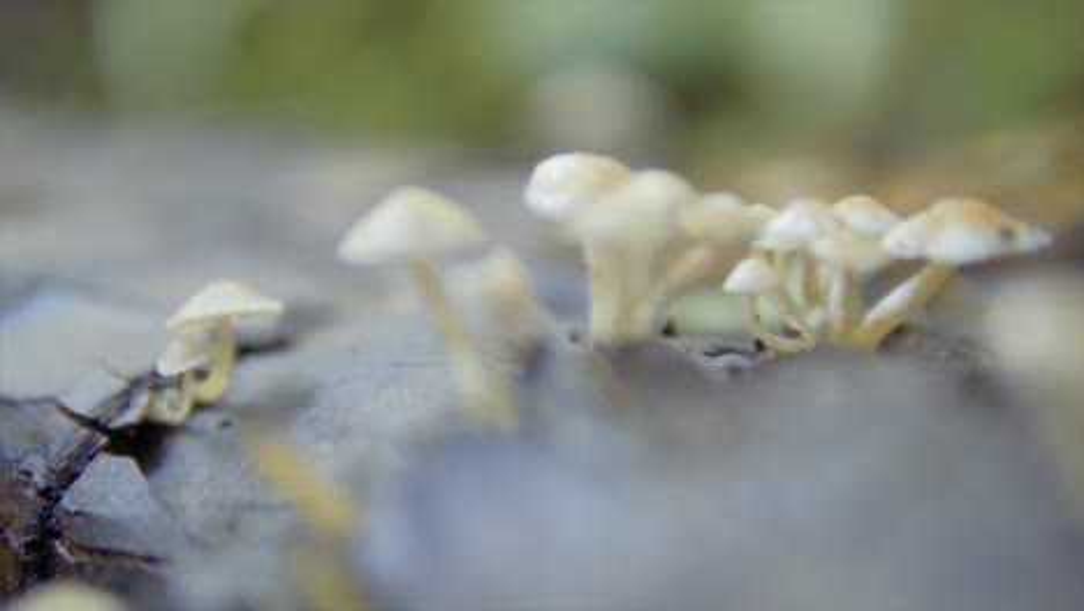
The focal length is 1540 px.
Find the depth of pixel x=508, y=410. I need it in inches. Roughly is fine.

4 in

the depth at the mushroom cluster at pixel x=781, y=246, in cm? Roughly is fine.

11 cm

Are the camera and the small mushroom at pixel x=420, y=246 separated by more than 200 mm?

no

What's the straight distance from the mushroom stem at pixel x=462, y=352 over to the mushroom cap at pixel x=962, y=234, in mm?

35 mm

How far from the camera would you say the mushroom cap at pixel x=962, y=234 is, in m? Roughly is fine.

0.10 m

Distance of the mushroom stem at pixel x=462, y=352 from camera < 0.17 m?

yes

